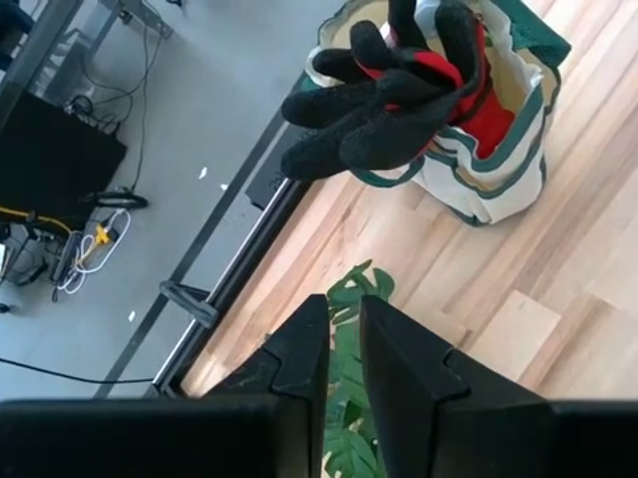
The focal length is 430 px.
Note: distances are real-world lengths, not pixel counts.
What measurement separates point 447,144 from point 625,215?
0.169 meters

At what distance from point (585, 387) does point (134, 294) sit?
75.36 inches

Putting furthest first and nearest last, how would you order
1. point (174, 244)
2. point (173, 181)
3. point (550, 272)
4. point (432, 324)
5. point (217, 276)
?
point (173, 181) → point (174, 244) → point (217, 276) → point (432, 324) → point (550, 272)

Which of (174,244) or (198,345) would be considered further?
(174,244)

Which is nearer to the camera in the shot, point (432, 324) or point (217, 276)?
point (432, 324)

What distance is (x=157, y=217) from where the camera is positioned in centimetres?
200.8

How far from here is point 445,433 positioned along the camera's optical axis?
0.057 metres

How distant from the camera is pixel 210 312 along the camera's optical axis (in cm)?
50.1

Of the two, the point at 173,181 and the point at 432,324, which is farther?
the point at 173,181

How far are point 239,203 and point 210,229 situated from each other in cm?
17.3

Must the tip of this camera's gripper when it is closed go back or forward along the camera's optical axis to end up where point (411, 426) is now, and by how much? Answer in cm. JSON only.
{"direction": "back", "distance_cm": 3.9}

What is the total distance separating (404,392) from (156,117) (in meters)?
2.463

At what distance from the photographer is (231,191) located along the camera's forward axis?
1808 millimetres

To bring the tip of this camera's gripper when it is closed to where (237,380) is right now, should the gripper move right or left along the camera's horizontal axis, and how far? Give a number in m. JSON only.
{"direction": "left", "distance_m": 0.019}

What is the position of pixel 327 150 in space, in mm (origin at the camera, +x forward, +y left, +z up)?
(282, -5, 58)

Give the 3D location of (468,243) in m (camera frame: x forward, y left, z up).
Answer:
(0.402, -0.138, -0.004)

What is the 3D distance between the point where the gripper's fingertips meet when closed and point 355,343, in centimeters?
19.3

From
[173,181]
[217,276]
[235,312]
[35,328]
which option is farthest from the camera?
[35,328]

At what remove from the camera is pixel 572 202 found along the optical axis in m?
0.368

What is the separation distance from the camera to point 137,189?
2.156 meters

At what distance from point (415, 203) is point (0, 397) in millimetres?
2700

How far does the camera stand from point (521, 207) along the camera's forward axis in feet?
1.191

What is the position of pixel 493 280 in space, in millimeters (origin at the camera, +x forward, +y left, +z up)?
(380, -153, -37)

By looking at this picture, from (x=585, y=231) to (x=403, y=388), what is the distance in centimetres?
35.1

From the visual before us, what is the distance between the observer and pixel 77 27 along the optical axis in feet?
8.272

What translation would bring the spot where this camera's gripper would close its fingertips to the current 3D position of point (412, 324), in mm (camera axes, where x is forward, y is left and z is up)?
(-23, -12, 3)

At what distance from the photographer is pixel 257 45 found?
2.031 meters
